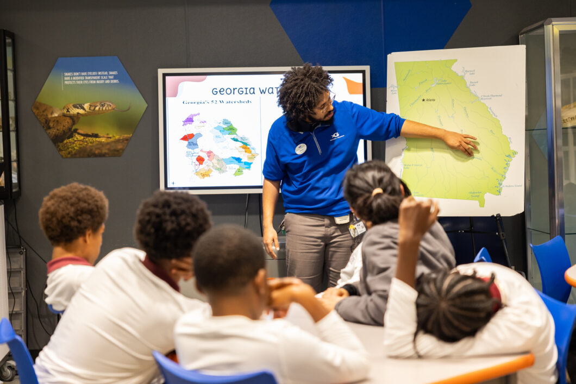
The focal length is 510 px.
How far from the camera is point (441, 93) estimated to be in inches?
139

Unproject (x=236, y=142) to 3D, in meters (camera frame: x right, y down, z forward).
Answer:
(-0.39, -0.38, 3.88)

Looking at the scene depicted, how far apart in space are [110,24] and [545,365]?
3720 mm

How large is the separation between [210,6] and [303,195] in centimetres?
184

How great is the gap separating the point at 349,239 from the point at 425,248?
1.45 metres

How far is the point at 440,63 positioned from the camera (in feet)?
11.6

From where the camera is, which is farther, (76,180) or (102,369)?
(76,180)

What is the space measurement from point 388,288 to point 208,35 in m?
2.98

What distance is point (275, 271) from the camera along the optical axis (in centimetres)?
372

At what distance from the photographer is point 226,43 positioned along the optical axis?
3967 millimetres

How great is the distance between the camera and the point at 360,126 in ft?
10.3

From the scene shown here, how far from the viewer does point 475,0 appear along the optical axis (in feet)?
13.0

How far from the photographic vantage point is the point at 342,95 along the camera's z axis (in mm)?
3869

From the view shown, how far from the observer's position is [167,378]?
1.20m

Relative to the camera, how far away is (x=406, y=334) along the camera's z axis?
1340mm

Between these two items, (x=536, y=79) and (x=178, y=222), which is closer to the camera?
(x=178, y=222)

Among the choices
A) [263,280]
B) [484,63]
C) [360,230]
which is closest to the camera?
[263,280]

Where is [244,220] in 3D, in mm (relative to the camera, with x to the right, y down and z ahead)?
(-343, 226, 4035)

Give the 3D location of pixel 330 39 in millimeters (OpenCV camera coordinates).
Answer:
(328, -1176, 3961)

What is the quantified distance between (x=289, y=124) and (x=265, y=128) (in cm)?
87

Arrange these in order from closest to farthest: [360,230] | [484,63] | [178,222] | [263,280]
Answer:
[263,280], [178,222], [360,230], [484,63]

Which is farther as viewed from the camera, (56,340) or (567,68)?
(567,68)

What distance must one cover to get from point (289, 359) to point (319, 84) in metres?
2.02
